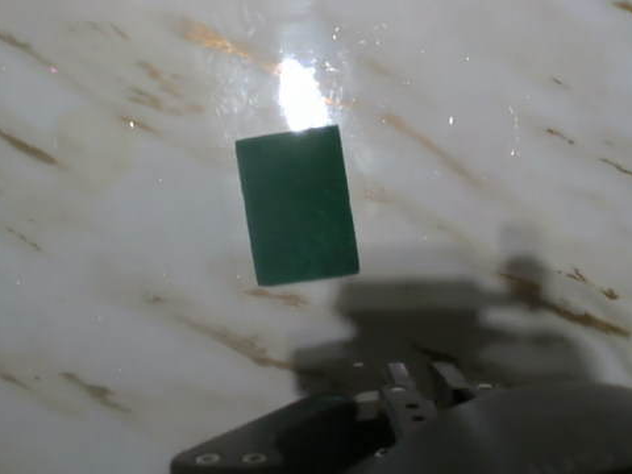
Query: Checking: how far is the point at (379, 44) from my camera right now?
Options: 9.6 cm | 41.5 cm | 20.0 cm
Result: 41.5 cm
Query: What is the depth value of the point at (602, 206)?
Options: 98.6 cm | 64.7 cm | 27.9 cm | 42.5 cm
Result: 42.5 cm
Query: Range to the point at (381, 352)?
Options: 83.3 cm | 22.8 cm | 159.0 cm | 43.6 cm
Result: 43.6 cm
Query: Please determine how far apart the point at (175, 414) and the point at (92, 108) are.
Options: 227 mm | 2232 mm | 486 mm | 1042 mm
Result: 227 mm
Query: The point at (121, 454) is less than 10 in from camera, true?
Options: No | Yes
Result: No
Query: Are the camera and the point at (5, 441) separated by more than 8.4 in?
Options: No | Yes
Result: Yes
